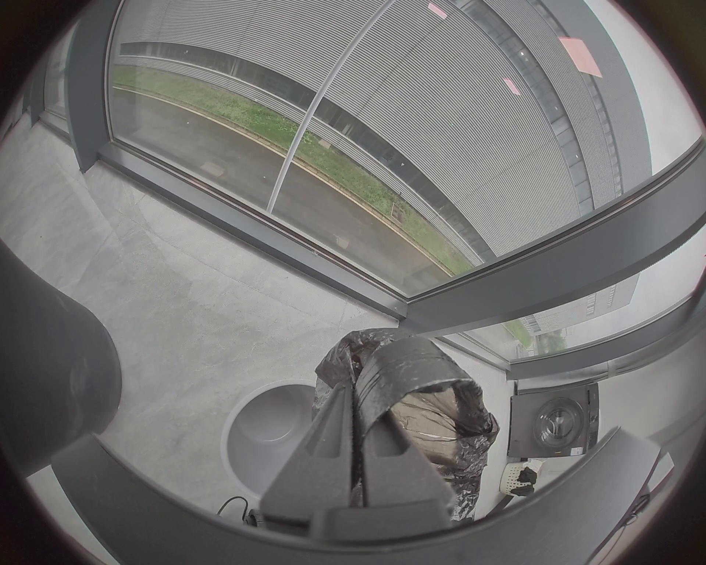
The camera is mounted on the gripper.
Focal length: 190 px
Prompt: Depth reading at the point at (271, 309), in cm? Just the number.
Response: 52.8

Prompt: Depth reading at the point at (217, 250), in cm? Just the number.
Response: 48.6

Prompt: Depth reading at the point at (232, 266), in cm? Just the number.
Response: 49.9

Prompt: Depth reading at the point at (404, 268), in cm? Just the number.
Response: 64.9

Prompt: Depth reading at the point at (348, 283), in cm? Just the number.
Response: 65.7

